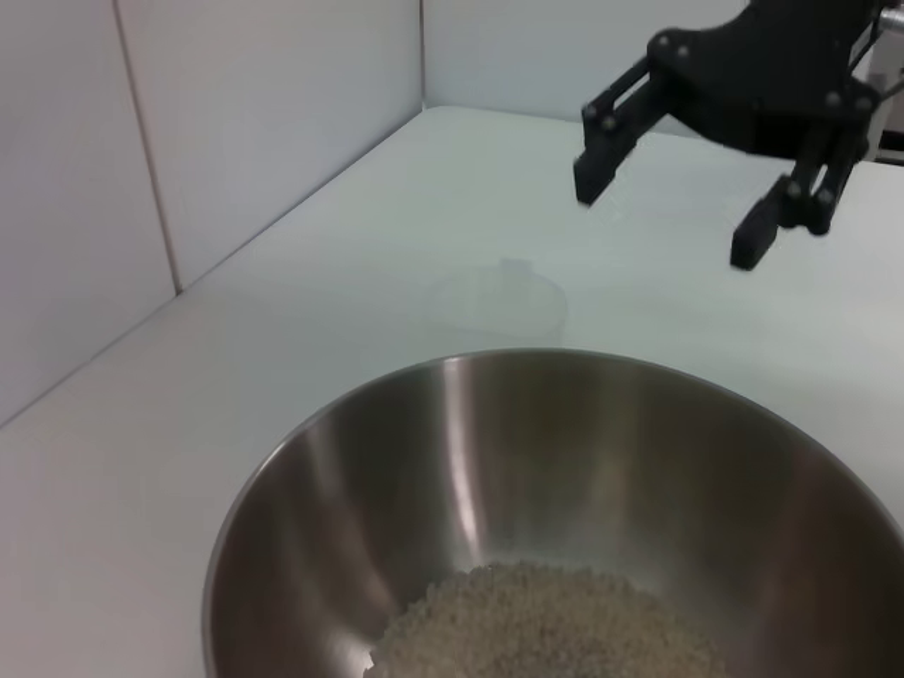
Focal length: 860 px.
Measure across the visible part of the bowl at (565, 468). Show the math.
Actual size ≈ 22.0 cm
Edges: (229, 513), (887, 513)
Apparent size = 887 − 229 = 658 px
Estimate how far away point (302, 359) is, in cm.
51.2
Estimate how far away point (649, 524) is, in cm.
36.6
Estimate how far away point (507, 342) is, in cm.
52.3
